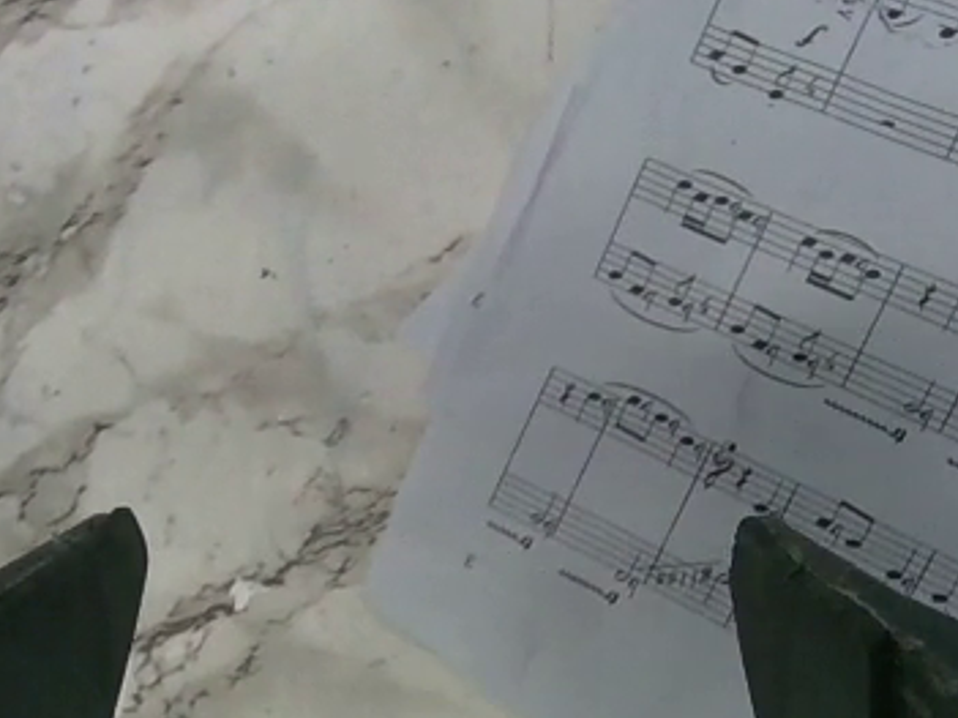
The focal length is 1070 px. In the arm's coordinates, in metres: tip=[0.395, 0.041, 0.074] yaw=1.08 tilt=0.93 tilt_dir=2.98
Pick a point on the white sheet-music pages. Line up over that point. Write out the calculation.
White sheet-music pages: at (956, 154)
Where the gripper would land: (566, 505)
Error right in the picture: about 0.068 m
Error up in the picture: about 0.059 m
Picture right, in the arm's axes = (cos(yaw), sin(yaw)) = (cos(1.08), sin(1.08)) = (0.471, 0.882)
Picture up, in the arm's axes = (-sin(yaw), cos(yaw)) = (-0.882, 0.471)
Move = error right * picture right + error up * picture up = 0.068 * (0.471, 0.882) + 0.059 * (-0.882, 0.471) = (-0.020, 0.088) m
Goal = tip + move = (0.395, 0.041) + (-0.020, 0.088) = (0.375, 0.129) m
Length of the move = sqrt((-0.020)^2 + 0.088^2) = 0.090 m
Lined up before moving (within 0.02 m)? 0.090 >= 0.02, so no
